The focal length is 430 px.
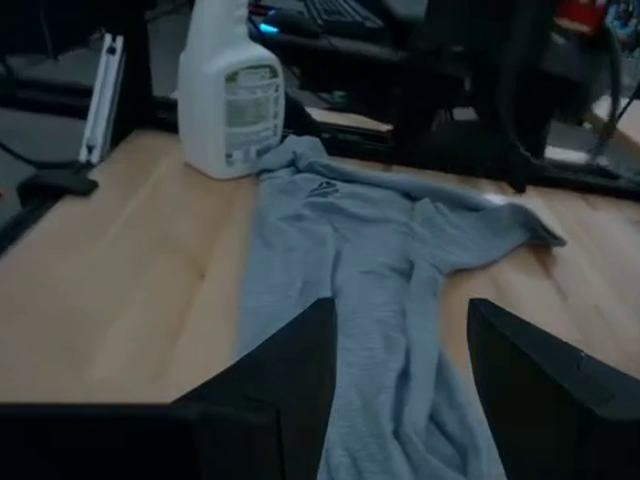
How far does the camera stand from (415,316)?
12.59 inches

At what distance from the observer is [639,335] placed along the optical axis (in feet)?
1.18

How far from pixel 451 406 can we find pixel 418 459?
4.3cm

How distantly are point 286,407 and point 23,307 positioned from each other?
317 millimetres

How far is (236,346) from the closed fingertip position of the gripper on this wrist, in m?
0.22

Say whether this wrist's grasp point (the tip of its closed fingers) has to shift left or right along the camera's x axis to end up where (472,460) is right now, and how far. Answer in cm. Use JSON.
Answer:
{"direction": "right", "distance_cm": 6.7}

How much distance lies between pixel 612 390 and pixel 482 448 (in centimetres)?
21.9

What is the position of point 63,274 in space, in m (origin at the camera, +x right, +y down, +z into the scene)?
(-0.191, 0.025, 0.343)

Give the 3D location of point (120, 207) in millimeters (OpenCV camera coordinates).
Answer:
(-186, -31, 426)

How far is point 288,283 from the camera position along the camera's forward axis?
1.180 ft

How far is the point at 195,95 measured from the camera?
449 millimetres

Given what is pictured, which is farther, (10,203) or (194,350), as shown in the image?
(10,203)

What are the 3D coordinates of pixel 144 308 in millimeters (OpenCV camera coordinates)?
(-124, 49, 322)

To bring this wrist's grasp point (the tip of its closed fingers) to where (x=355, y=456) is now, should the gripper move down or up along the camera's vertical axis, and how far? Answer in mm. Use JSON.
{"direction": "down", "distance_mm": 101}

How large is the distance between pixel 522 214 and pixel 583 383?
0.44 meters

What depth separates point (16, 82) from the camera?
0.60 m

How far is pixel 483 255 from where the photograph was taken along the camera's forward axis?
42.5 cm

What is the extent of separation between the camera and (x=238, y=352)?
297mm

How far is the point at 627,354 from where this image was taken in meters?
0.34

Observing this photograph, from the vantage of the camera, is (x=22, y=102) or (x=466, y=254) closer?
(x=466, y=254)

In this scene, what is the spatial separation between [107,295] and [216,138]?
207mm

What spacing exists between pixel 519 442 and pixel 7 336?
31.6 cm

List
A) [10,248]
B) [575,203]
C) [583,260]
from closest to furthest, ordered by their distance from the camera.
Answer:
1. [10,248]
2. [583,260]
3. [575,203]

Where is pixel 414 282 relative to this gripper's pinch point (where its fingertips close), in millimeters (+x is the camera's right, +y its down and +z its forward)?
(56, 15, 240)

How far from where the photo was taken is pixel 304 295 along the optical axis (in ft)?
1.13

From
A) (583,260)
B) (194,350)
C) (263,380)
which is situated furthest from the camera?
(583,260)
